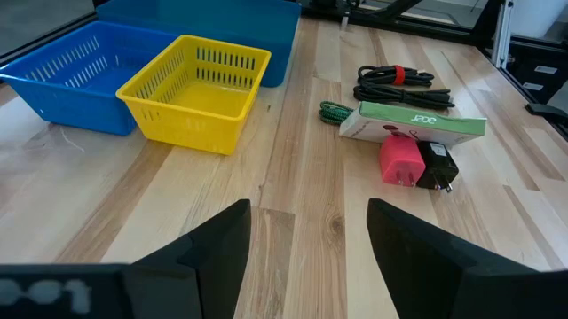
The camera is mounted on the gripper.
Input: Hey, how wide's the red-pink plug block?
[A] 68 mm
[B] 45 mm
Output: [B] 45 mm
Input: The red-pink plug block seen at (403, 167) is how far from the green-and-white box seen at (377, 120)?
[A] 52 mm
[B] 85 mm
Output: [A] 52 mm
